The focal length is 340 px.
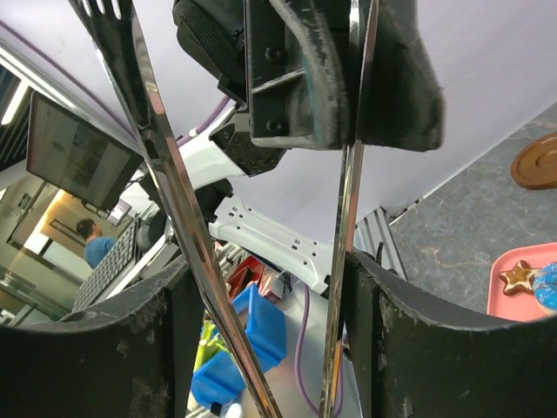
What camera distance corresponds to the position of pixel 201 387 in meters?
0.721

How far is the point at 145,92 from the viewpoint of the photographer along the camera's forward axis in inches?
3.14

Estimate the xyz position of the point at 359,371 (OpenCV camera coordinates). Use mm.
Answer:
(27, 54, 113)

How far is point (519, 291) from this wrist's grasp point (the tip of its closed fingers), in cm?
41.2

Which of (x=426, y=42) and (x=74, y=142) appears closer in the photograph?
(x=426, y=42)

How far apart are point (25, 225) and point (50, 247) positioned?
337mm

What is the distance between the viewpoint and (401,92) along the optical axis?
103 mm

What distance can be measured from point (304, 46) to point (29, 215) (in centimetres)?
435.9

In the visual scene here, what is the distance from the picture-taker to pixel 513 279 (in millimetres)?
419

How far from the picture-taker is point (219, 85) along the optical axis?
0.265 meters

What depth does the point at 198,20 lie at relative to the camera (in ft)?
0.726

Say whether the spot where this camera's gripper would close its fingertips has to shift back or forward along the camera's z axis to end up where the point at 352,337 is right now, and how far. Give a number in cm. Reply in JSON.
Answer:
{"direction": "back", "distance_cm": 2.9}

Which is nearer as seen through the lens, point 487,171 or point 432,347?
point 432,347

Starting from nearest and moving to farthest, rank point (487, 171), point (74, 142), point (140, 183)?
point (140, 183) → point (487, 171) → point (74, 142)

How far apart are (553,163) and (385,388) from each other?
0.571 m

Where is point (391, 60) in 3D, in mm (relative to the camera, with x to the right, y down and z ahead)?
(36, -48, 108)

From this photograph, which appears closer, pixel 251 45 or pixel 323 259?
pixel 251 45

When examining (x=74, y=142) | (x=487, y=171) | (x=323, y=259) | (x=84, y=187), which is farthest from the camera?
(x=84, y=187)

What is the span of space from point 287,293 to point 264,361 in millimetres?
210

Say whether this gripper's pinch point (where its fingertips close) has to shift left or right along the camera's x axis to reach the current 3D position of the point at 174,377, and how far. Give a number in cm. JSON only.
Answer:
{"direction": "left", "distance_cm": 2.7}

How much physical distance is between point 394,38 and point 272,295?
2.692ft

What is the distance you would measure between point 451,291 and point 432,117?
1.605 ft

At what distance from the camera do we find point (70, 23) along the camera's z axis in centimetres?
60.3

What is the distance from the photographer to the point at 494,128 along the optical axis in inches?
25.82

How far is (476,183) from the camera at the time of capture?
60.5 centimetres

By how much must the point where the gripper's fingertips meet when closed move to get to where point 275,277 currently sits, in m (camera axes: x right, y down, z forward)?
(-0.002, 0.160, 0.757)

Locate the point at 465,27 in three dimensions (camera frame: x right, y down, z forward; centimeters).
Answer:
(32.8, -31.8, 58.8)
